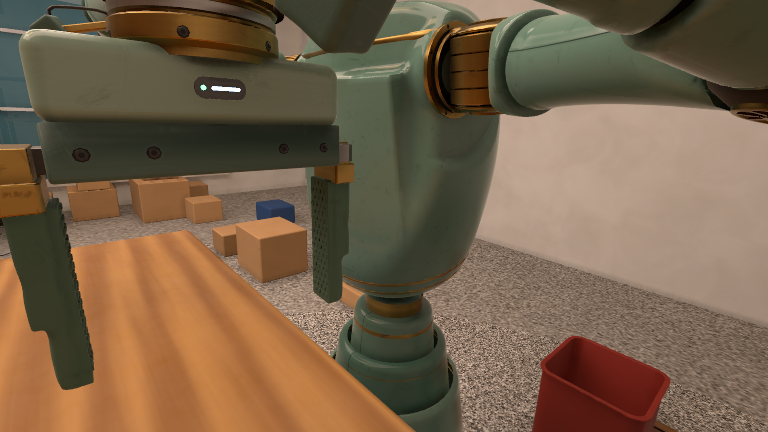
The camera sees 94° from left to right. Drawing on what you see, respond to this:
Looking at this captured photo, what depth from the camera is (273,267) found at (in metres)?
2.43

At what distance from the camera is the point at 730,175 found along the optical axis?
2110mm

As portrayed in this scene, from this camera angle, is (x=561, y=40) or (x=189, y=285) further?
(x=189, y=285)

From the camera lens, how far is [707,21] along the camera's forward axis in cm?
12.6

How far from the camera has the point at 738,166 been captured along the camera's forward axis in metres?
2.08

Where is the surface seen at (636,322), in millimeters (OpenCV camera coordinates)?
(1461, 616, 2099)

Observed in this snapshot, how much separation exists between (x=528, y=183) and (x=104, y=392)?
310.8cm

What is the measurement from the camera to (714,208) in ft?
7.17

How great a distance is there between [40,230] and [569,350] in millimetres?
1600

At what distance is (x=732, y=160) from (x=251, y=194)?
485.1 centimetres

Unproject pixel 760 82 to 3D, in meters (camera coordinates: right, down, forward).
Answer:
(0.161, -0.057, 0.156)

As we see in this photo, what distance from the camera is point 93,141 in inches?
4.81

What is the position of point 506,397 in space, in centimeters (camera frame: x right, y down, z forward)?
(50.4, 74.6, 149.3)

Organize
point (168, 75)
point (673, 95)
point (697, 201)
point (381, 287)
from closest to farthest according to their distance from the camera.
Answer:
point (168, 75) → point (673, 95) → point (381, 287) → point (697, 201)

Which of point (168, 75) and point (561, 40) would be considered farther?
point (561, 40)

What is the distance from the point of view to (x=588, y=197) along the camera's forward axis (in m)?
2.70

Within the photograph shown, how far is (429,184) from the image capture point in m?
0.52

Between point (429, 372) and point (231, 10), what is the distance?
73.3 centimetres

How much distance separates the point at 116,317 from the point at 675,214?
9.512 feet

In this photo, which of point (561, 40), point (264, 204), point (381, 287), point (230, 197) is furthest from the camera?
point (230, 197)

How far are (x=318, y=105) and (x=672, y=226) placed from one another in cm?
289.4

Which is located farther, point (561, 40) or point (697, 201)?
point (697, 201)

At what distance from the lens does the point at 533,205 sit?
3.03 metres
